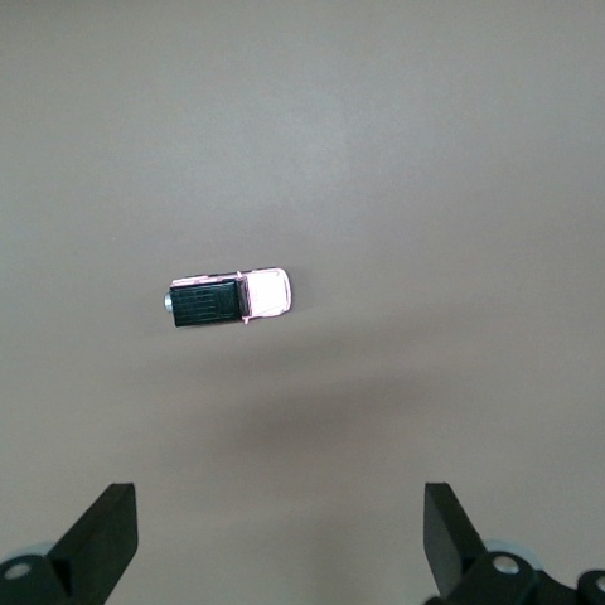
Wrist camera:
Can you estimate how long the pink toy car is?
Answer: 13.2 cm.
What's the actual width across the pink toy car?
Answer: 4.8 cm.
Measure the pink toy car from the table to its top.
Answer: 4.5 cm.
